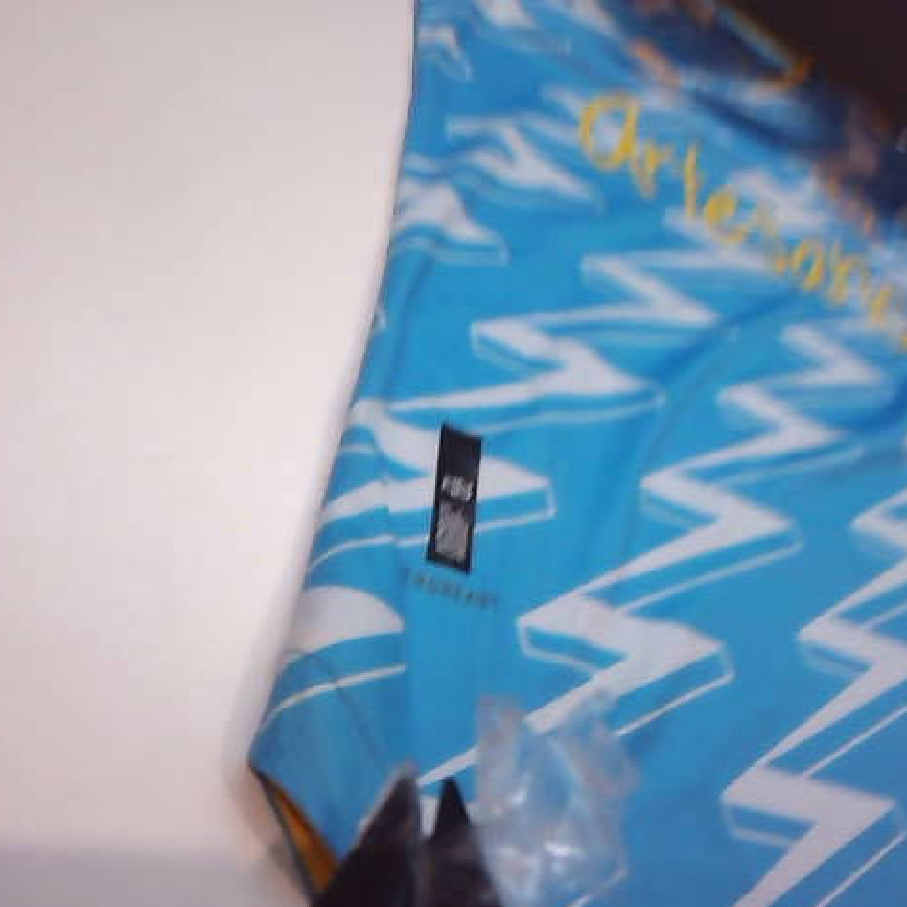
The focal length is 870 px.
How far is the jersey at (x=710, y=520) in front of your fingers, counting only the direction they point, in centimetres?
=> 23.5
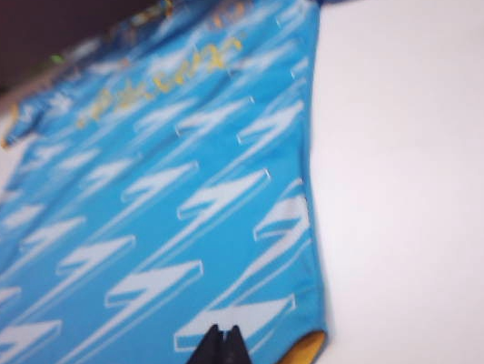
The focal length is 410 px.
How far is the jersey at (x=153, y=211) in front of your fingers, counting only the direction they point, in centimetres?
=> 24.9
